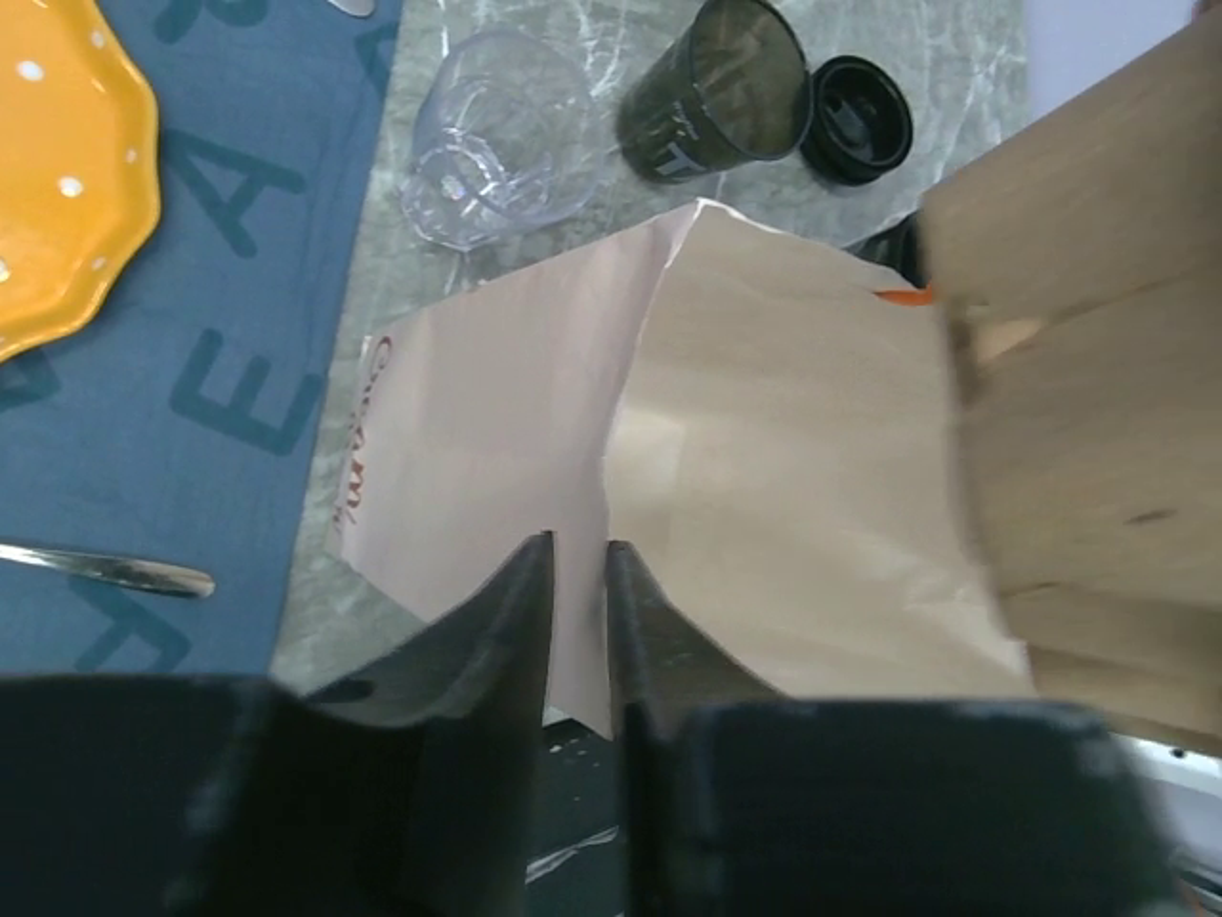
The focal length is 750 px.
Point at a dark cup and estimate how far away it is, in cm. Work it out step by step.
Location: (676, 128)
Edges: (621, 108), (805, 65)
Size in pixels = sqrt((805 - 621)^2 + (108 - 65)^2) = 189 px
True size ≈ 10.8 cm
Depth = focal length * true size / size in pixels = 750 * 10.8 / 189 = 42.9 cm
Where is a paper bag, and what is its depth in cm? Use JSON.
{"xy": [711, 358], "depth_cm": 17.5}
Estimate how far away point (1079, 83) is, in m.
0.713
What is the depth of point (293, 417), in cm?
35.8
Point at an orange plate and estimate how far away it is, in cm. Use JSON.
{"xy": [79, 106], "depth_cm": 30.4}
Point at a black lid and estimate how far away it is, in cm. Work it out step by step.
Location: (860, 138)
Edges: (851, 185), (868, 62)
Size in pixels = sqrt((868 - 851)^2 + (185 - 62)^2) = 124 px
True size ≈ 8.9 cm
Depth = focal length * true size / size in pixels = 750 * 8.9 / 124 = 53.8 cm
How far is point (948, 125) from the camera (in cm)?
64.6
